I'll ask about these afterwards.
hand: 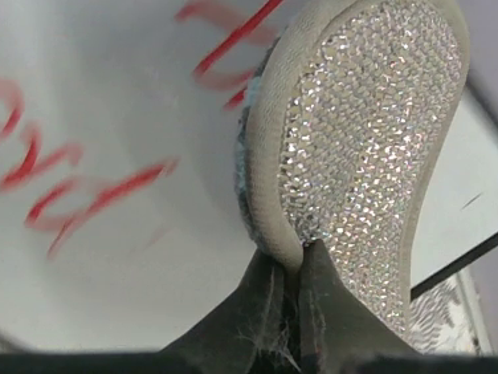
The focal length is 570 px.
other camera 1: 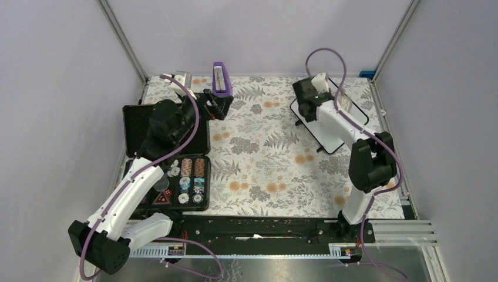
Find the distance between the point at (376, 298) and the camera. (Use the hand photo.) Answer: 6.2 in
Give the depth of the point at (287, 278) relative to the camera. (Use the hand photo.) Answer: 4.6 in
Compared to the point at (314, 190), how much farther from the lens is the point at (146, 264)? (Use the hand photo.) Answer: 3.4 in
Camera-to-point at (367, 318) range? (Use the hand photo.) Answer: 3.6 in
